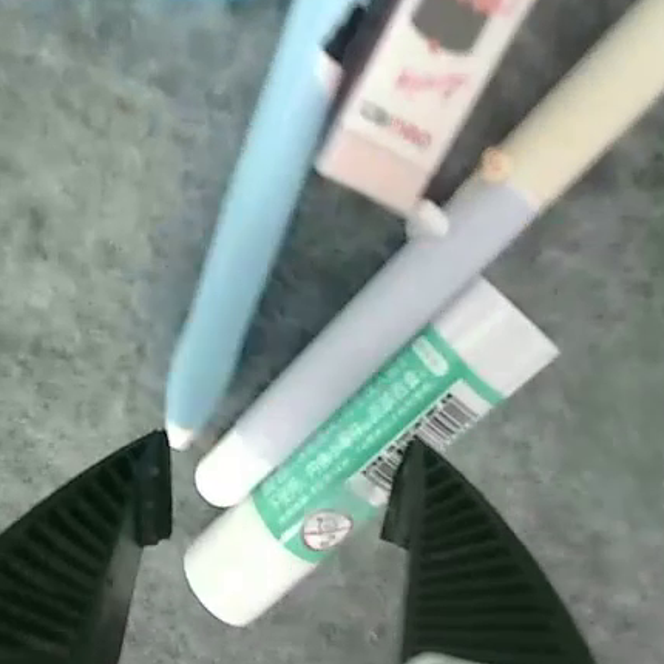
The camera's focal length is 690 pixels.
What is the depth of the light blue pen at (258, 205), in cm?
11.3
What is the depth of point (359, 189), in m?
0.118
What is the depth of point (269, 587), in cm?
14.9
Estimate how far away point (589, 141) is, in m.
0.113
